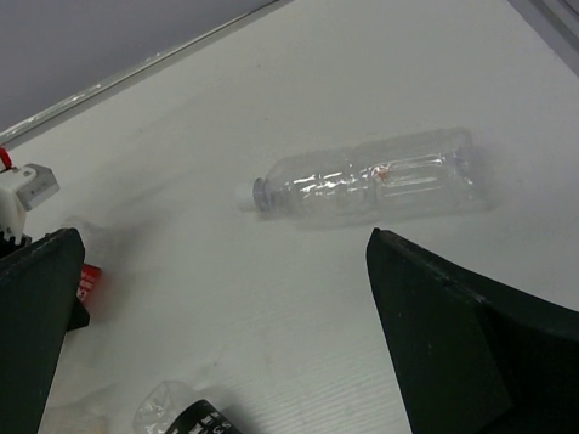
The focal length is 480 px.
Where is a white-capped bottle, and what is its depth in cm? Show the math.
Position in the image: (418, 174)
Endpoints: (237, 201), (474, 167)
Size in pixels = sqrt((474 - 237)^2 + (201 - 167)^2) = 239 px
Real size ≈ 21.9 cm
Distance from the camera = focal length * real size / size in pixels = 480 * 21.9 / 239 = 44.0 cm
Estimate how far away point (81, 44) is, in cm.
67.2
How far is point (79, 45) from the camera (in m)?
0.673
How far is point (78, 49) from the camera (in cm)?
67.9
